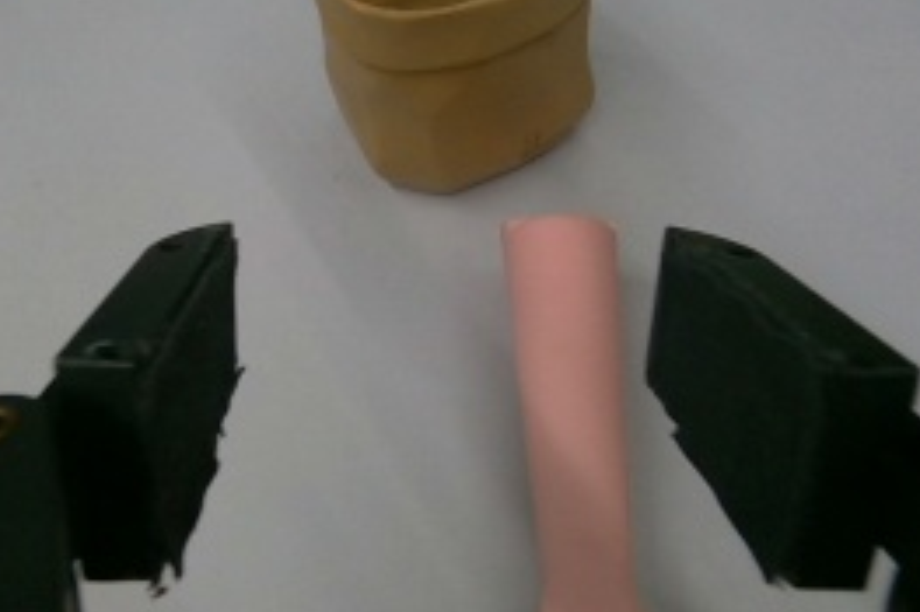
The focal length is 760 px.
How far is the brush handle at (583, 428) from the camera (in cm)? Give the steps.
True span ~ 2.2 cm
Endpoints: (526, 433), (624, 425)
Span in pixels = sqrt((624 - 526)**2 + (433 - 425)**2) = 98 px
Depth = focal length * true span / span in pixels = 760 * 2.2 / 98 = 17.1 cm
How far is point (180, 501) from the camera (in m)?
0.076
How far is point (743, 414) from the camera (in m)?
0.079
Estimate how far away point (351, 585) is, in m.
0.187
